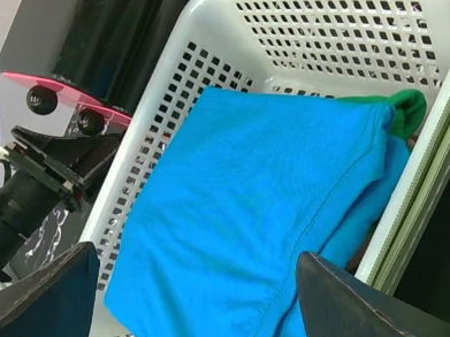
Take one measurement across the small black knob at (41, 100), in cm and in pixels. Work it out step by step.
Physical size ≈ 2.9 cm
Endpoints: (27, 100), (56, 100)
Apparent size = 56 − 27 = 29 px
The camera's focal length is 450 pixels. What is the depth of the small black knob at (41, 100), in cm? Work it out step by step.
Distance = focal length × physical size / apparent size = 450 × 2.9 / 29 = 45.0 cm
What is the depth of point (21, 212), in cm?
46.3
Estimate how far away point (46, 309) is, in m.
0.105
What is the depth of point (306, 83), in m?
0.419
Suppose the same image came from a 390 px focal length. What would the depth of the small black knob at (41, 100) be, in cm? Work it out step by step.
Distance = focal length × physical size / apparent size = 390 × 2.9 / 29 = 39.0 cm
